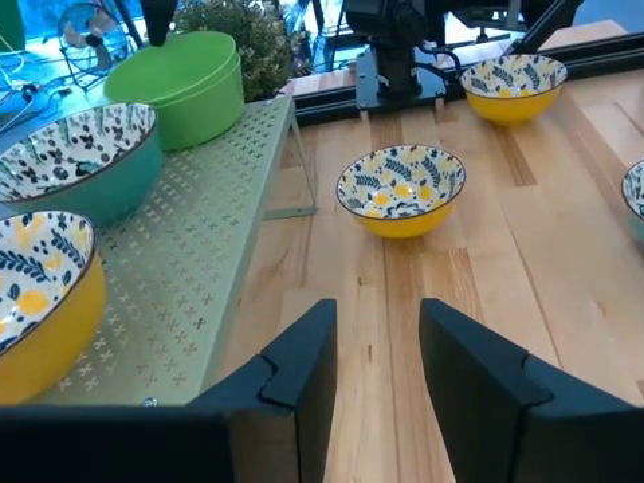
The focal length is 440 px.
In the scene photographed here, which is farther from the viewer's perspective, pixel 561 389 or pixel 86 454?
pixel 561 389

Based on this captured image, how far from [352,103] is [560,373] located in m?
0.611

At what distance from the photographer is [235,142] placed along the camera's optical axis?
36.8 cm

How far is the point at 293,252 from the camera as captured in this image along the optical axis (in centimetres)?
45.4

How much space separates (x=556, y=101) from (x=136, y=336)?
0.564 meters

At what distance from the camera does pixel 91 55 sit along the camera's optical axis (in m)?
3.654

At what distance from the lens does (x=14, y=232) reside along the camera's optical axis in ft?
0.797

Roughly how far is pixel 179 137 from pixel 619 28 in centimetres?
67.4

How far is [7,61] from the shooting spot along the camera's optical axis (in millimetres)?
3830

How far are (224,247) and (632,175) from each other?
0.332 meters

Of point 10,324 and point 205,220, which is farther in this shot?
point 205,220

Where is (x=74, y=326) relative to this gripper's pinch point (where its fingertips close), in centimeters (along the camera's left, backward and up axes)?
(12.1, -8.0, -1.6)

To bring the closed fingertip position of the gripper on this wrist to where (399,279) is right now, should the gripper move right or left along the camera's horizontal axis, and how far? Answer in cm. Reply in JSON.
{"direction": "right", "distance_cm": 5.6}

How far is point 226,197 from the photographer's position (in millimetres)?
309

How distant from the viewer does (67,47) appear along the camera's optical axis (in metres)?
3.617

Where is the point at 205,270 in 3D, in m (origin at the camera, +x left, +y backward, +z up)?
(0.068, -0.258, -0.017)

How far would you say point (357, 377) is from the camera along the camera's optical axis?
0.332m

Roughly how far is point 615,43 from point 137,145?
0.644m

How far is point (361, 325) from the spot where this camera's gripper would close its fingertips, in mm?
264

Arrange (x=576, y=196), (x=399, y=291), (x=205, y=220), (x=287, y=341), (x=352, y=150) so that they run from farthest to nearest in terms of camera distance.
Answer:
1. (x=352, y=150)
2. (x=576, y=196)
3. (x=399, y=291)
4. (x=205, y=220)
5. (x=287, y=341)

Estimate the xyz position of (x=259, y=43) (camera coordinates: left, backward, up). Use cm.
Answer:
(7.0, -49.8, 22.5)

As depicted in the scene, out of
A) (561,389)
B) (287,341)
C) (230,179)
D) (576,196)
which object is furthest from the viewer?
(576,196)

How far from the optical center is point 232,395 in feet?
0.201

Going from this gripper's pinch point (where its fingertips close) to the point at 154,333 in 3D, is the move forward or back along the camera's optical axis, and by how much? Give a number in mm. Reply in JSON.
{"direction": "forward", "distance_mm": 121}

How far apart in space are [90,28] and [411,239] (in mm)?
4062

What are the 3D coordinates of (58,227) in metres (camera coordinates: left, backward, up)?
(0.141, -0.237, 0.007)

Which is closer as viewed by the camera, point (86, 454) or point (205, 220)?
point (86, 454)
